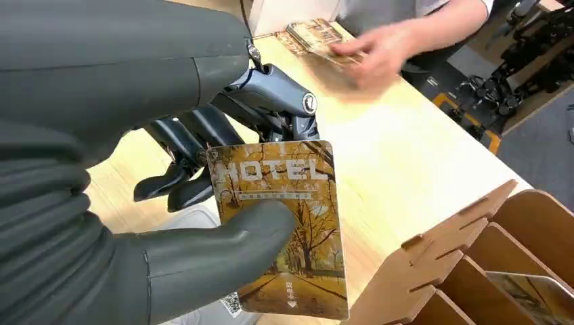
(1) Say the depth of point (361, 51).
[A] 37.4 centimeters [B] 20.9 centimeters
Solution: A
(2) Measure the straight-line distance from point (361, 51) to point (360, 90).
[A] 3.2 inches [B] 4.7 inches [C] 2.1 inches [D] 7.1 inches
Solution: C
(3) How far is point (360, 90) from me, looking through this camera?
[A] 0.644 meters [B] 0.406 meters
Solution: B
